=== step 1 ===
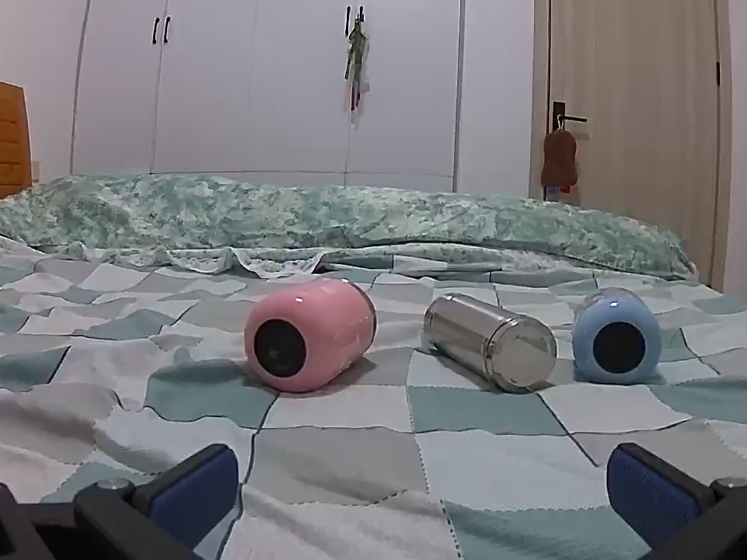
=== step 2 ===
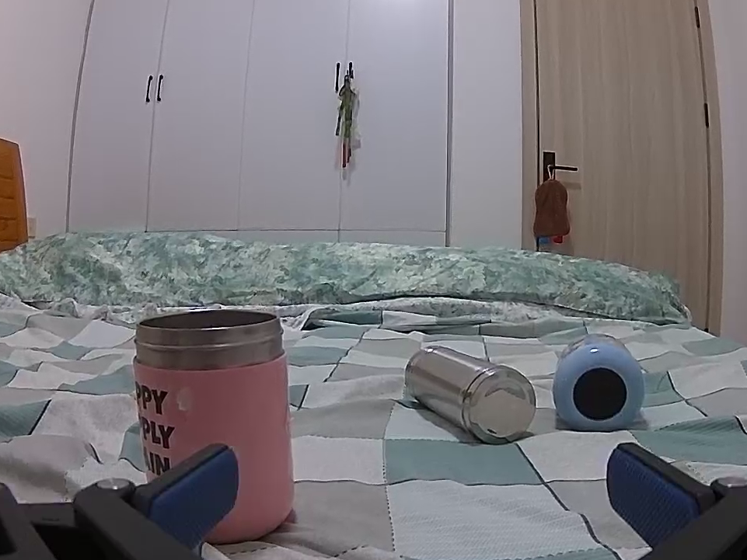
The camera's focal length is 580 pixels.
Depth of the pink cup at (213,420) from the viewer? The pink cup at (213,420) sits about 24.9 centimetres away.
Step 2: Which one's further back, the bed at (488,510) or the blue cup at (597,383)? The blue cup is the farther one.
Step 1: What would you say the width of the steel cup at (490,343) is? Best guess: 5.9 centimetres.
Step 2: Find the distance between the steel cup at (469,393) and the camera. It's about 44.9 centimetres away.
